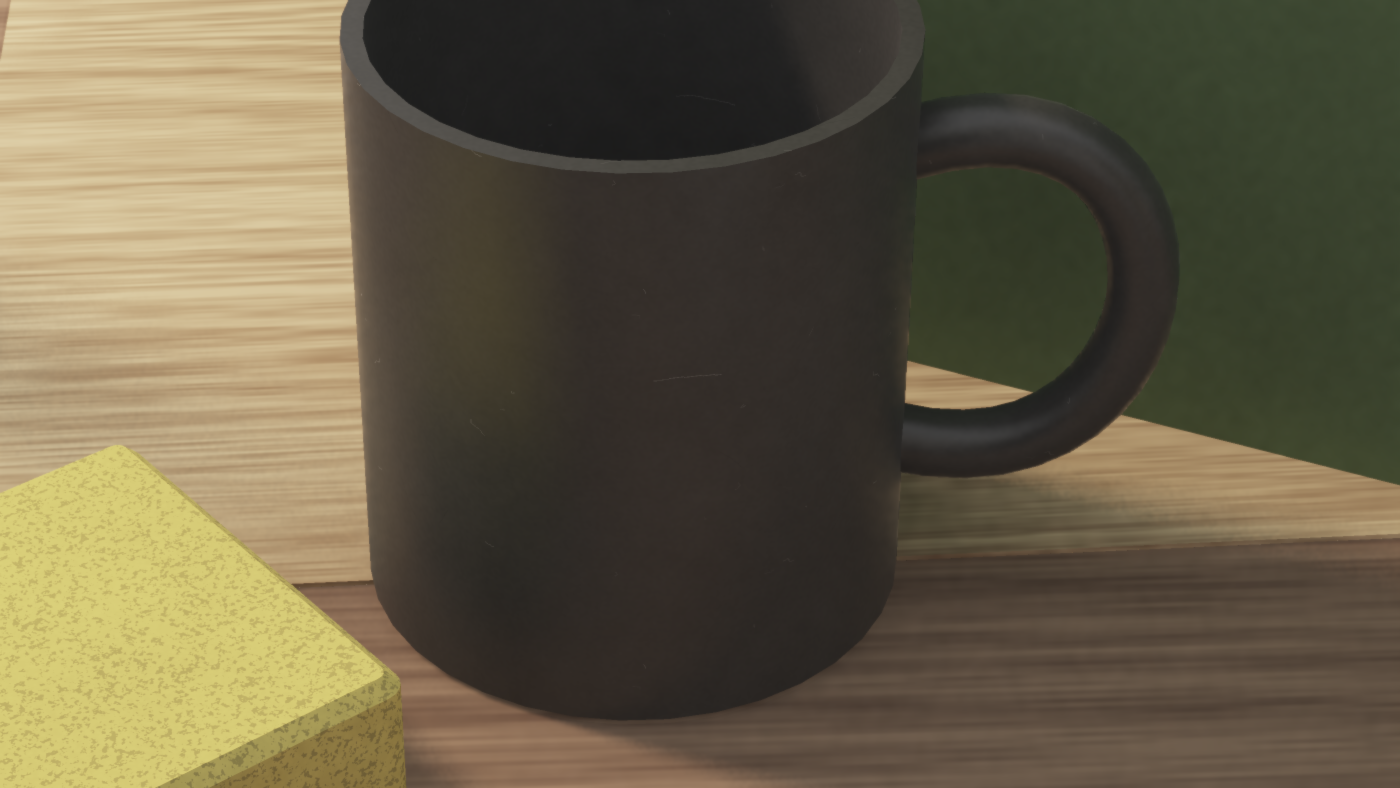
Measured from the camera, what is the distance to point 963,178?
1.658 ft

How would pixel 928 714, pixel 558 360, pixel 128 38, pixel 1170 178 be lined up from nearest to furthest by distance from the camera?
pixel 558 360, pixel 928 714, pixel 1170 178, pixel 128 38

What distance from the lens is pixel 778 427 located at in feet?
1.424

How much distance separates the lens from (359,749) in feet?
1.359

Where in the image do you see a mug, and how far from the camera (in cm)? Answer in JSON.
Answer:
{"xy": [679, 330], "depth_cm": 42.0}

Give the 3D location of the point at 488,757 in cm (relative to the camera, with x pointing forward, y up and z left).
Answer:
(45.0, -4.9, 2.9)

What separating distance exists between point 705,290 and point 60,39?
0.233 m

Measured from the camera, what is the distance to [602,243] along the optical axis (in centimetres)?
41.2

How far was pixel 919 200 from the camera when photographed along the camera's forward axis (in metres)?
0.511

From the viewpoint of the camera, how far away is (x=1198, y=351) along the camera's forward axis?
50.4cm

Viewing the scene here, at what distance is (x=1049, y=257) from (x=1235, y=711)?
0.082 meters

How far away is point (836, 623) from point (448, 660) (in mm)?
54

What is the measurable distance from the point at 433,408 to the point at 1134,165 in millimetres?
99

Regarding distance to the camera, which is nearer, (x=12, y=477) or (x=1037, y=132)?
(x=1037, y=132)

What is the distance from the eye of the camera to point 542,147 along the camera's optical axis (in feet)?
1.593

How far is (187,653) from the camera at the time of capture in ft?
1.369

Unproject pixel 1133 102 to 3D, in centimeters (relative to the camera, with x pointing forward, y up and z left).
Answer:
(48.6, 4.2, -6.3)
